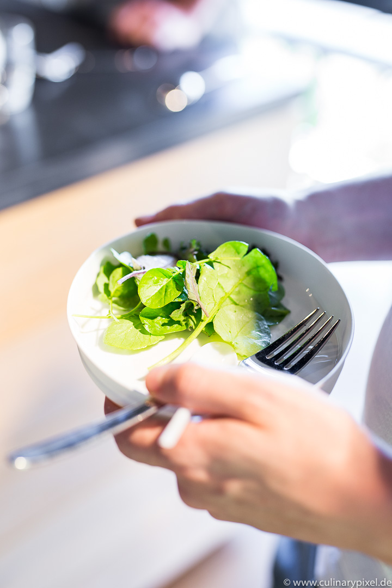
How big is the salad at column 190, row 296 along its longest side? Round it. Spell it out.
Ten centimetres.
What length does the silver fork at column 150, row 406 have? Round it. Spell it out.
Seventeen centimetres.
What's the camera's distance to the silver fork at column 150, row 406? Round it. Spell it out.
Thirty-two centimetres.
